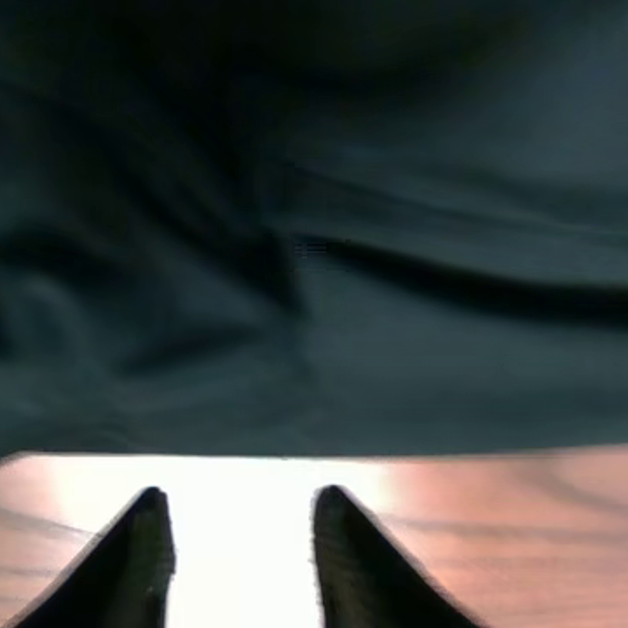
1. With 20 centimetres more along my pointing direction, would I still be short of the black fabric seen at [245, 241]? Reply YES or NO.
NO.
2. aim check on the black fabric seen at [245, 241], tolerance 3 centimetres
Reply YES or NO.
YES.
